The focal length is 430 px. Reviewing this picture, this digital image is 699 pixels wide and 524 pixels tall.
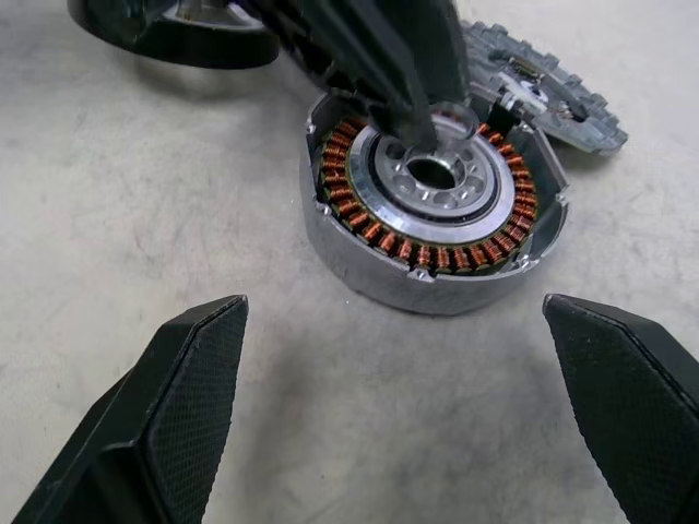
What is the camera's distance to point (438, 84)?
0.118 metres

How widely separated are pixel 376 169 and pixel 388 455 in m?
0.084

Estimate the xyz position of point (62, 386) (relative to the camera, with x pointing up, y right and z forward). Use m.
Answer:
(-0.032, -0.074, 0.113)

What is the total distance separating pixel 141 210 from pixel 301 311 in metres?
0.064

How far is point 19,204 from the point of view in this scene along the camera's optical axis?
138mm

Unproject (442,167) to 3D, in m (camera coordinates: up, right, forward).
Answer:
(0.034, 0.035, 0.152)

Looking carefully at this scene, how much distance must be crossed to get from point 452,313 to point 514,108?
8.1cm

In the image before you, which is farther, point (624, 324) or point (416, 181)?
point (416, 181)

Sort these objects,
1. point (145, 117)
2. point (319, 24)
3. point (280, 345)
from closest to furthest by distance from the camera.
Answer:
point (319, 24)
point (280, 345)
point (145, 117)

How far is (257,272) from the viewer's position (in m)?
0.138

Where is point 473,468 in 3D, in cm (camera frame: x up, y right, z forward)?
(-5.7, 3.5, 11.8)

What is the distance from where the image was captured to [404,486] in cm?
11.3

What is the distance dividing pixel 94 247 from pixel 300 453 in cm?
8.9

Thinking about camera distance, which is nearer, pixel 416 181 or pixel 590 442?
pixel 590 442

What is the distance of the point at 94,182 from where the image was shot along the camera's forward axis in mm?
146

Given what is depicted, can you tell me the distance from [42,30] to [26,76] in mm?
30

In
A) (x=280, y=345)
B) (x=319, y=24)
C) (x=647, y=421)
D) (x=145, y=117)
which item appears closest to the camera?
(x=647, y=421)

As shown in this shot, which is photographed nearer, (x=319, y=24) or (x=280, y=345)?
(x=319, y=24)

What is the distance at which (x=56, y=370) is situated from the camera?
0.114 meters

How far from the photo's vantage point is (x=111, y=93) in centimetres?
16.9

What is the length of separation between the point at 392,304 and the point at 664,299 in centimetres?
10.8

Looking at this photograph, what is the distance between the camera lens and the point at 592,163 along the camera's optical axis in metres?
0.193

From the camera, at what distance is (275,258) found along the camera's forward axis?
0.467ft
